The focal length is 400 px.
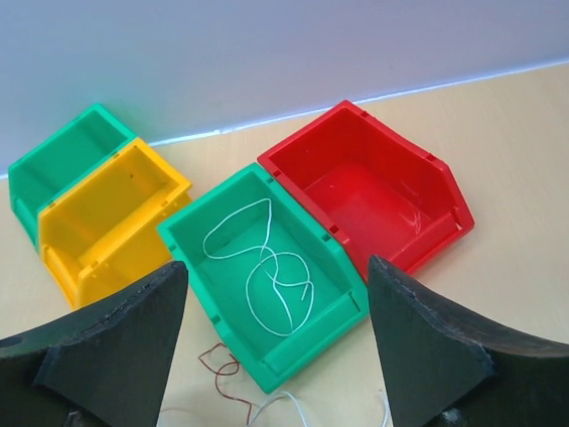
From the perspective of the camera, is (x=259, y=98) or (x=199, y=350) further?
(x=259, y=98)

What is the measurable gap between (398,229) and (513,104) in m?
0.224

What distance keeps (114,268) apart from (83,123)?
24.4 centimetres

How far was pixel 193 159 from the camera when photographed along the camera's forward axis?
0.554m

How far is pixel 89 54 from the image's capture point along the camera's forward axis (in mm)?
479

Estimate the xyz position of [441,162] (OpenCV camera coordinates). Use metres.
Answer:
(0.139, -0.045, 0.350)

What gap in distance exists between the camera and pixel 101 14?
0.439 m

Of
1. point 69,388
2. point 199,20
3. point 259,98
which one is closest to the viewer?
point 69,388

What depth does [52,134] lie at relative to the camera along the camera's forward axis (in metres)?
0.523

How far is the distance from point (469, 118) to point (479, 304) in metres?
0.237

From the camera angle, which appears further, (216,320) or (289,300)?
(289,300)

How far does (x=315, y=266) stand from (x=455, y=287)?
0.440 ft

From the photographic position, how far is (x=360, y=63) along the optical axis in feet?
1.632

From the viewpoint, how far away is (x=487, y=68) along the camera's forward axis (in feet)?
1.663

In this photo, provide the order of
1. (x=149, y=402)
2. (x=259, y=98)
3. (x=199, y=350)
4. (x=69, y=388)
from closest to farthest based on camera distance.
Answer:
(x=69, y=388), (x=149, y=402), (x=199, y=350), (x=259, y=98)

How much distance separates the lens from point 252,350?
334 mm

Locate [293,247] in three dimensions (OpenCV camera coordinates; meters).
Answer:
(0.010, 0.036, 0.425)

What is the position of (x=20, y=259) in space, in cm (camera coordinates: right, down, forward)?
(-34.6, 6.0, 52.0)

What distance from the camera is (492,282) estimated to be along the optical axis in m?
0.357

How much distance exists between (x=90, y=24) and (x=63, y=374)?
0.484 metres

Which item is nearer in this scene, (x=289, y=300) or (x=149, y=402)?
(x=149, y=402)

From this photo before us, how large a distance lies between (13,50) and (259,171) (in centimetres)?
34.2

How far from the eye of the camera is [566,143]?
42.1 centimetres
